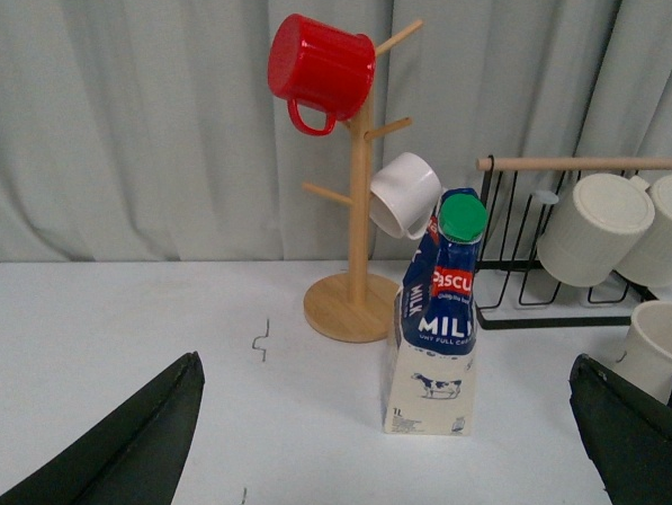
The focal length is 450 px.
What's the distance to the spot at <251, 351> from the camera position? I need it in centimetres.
47.7 cm or so.
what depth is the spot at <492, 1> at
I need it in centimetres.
45.3 cm from the camera.
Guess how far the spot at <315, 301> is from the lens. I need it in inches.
20.8 in, roughly.
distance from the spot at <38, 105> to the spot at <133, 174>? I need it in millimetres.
My estimate is 116 mm.
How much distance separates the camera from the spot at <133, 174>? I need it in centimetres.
Maybe 54.6 cm.
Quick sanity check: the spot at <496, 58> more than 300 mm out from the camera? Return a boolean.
True
